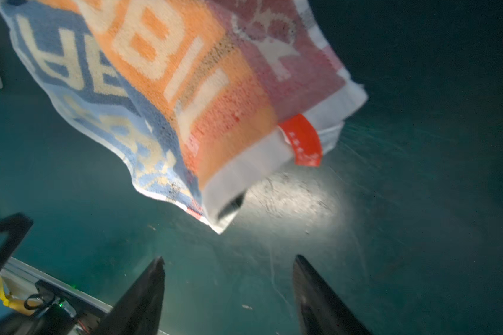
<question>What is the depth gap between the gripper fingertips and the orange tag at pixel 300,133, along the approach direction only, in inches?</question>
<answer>1.0</answer>
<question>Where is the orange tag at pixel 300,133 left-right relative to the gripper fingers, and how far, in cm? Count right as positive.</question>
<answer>3.7</answer>
